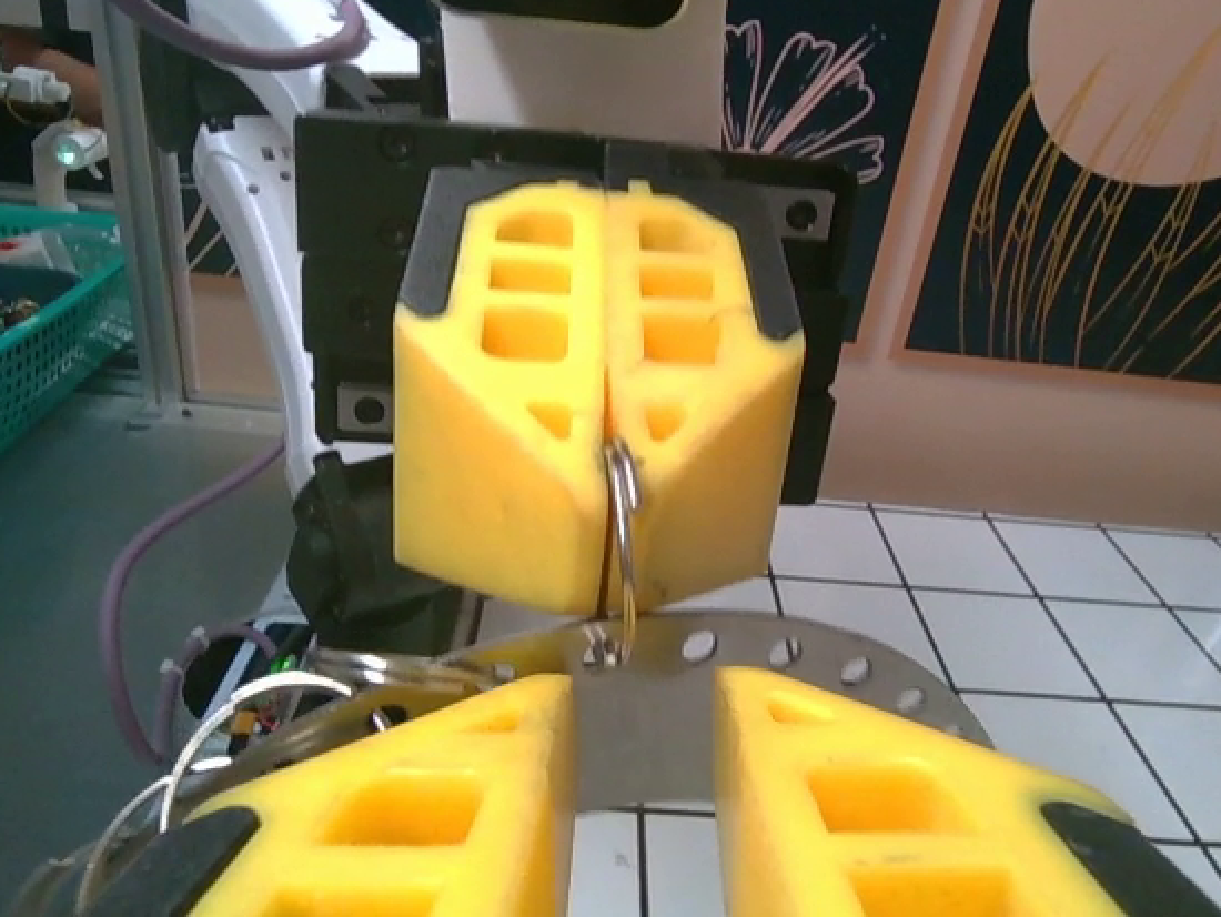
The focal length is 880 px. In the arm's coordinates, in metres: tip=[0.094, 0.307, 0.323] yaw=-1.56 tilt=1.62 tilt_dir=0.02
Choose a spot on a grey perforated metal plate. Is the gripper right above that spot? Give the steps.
Grey perforated metal plate: pixel (806, 658)
Where the gripper would land: (644, 717)
Gap right in the picture ~ 0.019 m
Gap up in the picture ~ 0.010 m
Picture right, in the arm's axes = (cos(yaw), sin(yaw)) = (cos(-1.56), sin(-1.56)) = (0.011, -1.000)
Picture up, in the arm's axes = (-sin(yaw), cos(yaw)) = (1.000, 0.011)
Move = gap right * picture right + gap up * picture up = 0.019 * (0.011, -1.000) + 0.010 * (1.000, 0.011) = (0.010, -0.019) m
New position = tip + move = (0.094, 0.307) + (0.010, -0.019) = (0.104, 0.288) m
Length of the move = sqrt(0.010**2 + (-0.019)**2) = 0.021 m
Lined up (within 0.02 m)? 0.021 >= 0.02, so no
